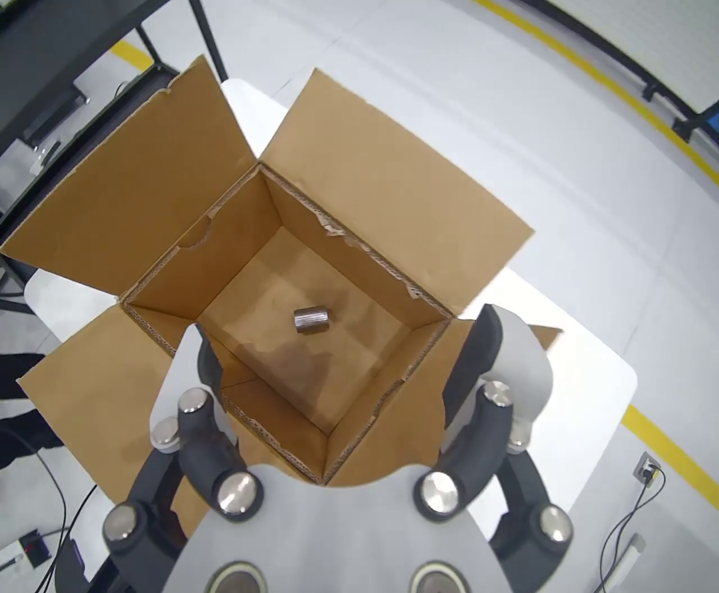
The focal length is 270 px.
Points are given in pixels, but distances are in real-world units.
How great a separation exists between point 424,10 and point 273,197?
6.351 ft

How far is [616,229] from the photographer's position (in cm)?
122.0

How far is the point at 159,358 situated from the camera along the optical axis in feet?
0.903

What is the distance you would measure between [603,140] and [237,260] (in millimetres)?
1938

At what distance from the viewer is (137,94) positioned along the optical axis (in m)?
0.759

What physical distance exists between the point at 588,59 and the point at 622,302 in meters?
1.497

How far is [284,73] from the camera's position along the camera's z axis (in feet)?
4.254

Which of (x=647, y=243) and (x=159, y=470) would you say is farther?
(x=647, y=243)

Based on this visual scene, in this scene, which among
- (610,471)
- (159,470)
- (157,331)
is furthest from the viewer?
(610,471)

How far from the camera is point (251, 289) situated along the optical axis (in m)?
0.451

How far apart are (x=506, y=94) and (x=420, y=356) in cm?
172.5

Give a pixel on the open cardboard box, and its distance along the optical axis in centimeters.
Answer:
(394, 186), 29.4 centimeters

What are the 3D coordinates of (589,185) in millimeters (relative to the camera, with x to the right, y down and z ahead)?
(1176, -556, 1267)

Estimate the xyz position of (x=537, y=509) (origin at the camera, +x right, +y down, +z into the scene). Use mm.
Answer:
(48, 56, 68)

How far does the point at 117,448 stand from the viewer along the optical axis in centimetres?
23.6

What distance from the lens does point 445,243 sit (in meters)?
0.291

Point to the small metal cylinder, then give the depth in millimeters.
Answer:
(312, 321), 419 millimeters

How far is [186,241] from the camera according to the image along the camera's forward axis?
1.038ft

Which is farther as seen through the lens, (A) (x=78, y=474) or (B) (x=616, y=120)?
(B) (x=616, y=120)
